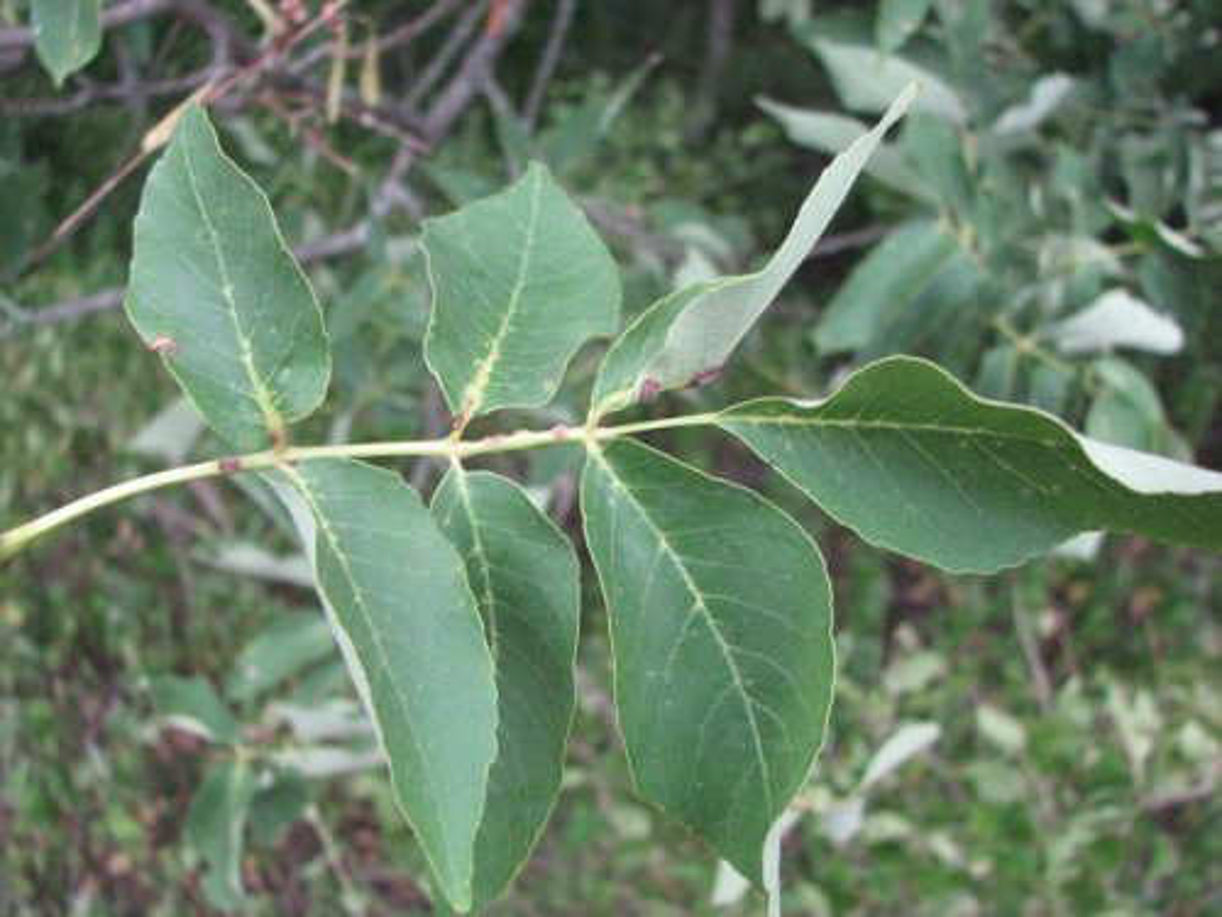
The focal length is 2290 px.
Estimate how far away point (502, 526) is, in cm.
48.0
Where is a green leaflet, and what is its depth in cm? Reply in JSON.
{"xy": [709, 641], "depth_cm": 45.8}
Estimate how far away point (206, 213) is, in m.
0.484
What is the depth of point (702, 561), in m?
0.462
